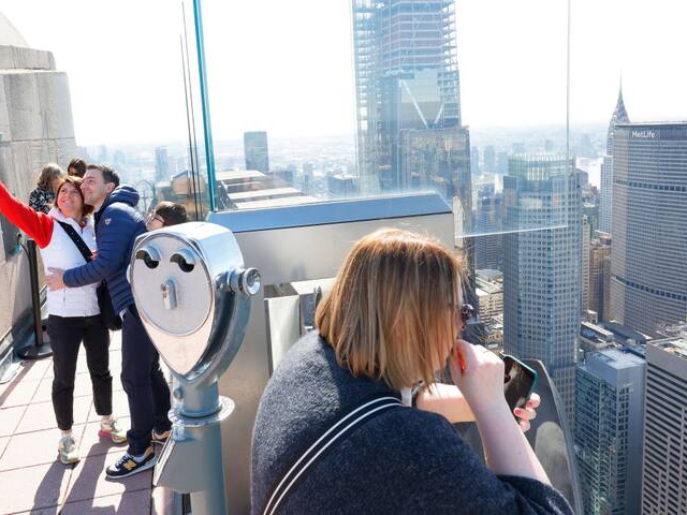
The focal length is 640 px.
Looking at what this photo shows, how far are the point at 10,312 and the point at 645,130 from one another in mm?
24097

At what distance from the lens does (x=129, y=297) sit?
2.64 m

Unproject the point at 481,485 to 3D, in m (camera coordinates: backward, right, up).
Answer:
(-0.76, 0.16, -0.27)

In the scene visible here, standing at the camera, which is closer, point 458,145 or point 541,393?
point 541,393

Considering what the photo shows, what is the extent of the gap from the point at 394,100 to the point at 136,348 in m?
1.50

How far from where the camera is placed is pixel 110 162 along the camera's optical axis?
3.52 metres

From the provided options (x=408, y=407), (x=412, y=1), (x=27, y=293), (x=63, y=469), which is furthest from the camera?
(x=27, y=293)

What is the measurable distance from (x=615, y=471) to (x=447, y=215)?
1897 centimetres

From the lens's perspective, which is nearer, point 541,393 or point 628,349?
point 541,393

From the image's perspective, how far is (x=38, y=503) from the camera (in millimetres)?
2640

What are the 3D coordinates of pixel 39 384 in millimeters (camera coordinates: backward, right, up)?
(-3978, -1887, -789)

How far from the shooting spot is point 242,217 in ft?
6.11

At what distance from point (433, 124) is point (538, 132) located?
0.37 meters

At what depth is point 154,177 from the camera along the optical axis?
143 inches

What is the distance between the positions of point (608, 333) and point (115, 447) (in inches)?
726

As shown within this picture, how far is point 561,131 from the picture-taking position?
213 centimetres

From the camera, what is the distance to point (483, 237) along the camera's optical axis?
86.2 inches

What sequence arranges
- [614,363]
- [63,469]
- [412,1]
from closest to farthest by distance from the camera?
[412,1]
[63,469]
[614,363]

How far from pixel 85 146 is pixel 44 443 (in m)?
4.24

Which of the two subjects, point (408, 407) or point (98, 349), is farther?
point (98, 349)

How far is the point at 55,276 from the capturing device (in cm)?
266

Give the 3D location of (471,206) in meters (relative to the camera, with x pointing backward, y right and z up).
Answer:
(-2.17, 0.44, 0.17)

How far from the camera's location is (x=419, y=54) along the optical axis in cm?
200
